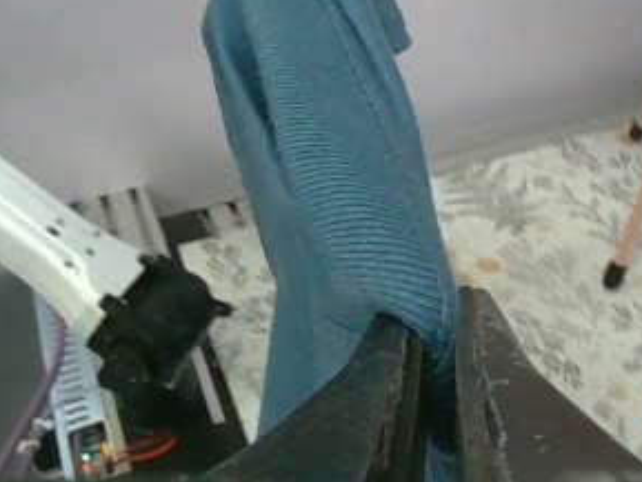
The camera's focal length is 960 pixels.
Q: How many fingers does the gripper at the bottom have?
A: It has two fingers.
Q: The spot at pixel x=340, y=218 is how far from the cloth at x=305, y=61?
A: 2.8 centimetres
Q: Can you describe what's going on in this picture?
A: A dark two-fingered gripper is holding up a piece of blue ribbed fabric. Below it is a pale surface with a leaf and flower pattern, next to a plain light wall. On the left are a white mechanical arm and some electronics with wires.
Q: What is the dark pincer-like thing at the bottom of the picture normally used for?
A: It is a gripper, used for grasping and holding objects.
